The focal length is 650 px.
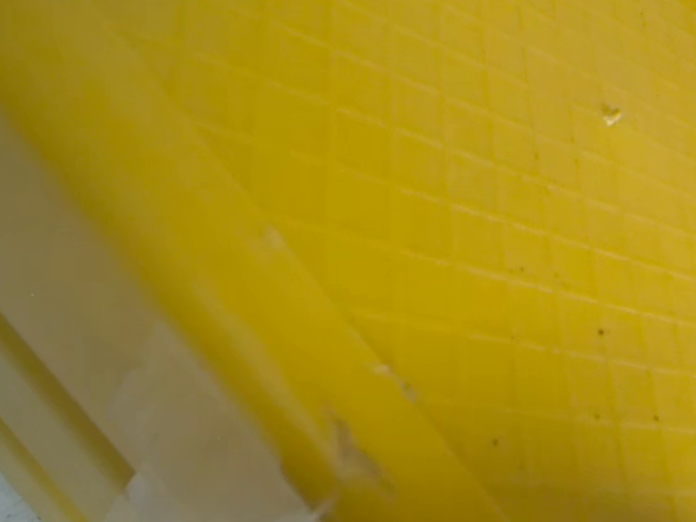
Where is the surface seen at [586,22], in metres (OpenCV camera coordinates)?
(0.052, -0.049, 0.136)

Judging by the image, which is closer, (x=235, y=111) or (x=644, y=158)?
(x=235, y=111)

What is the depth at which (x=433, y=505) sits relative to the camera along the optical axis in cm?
7.6

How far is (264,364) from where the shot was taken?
3.05 inches

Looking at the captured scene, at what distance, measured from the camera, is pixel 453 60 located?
4.47 inches

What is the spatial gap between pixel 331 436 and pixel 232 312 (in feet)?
0.06

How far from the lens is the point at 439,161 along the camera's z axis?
0.10 m

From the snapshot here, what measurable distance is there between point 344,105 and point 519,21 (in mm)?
49

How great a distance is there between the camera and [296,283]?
81 millimetres

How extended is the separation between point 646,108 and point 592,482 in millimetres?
83

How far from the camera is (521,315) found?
97mm

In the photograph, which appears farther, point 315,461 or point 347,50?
point 347,50

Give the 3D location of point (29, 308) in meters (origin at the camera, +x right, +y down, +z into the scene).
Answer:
(-0.048, 0.007, 0.116)

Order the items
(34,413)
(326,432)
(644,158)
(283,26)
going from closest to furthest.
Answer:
(326,432)
(283,26)
(644,158)
(34,413)

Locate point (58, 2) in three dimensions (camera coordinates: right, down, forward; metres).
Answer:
(-0.031, -0.027, 0.084)

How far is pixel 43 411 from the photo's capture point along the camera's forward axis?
150mm

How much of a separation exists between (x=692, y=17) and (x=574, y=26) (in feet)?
0.17

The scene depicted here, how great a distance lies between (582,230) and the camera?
0.11 meters

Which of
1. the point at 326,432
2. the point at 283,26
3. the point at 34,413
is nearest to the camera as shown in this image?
the point at 326,432

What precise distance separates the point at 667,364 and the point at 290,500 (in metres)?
0.07

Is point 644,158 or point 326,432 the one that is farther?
point 644,158

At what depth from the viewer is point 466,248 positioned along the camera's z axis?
0.10m

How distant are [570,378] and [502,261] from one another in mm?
20
